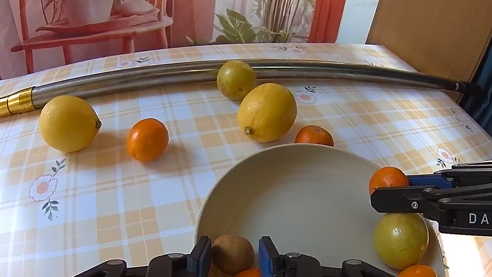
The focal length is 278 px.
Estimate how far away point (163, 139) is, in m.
0.238
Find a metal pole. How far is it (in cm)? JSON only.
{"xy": [164, 81], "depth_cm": 32.0}
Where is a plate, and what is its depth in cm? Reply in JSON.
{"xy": [298, 194], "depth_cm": 23.2}
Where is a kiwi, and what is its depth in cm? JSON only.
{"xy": [232, 254], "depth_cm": 14.8}
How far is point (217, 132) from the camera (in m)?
0.283
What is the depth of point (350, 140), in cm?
29.9
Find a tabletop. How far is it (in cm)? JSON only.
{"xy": [91, 209], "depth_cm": 20.7}
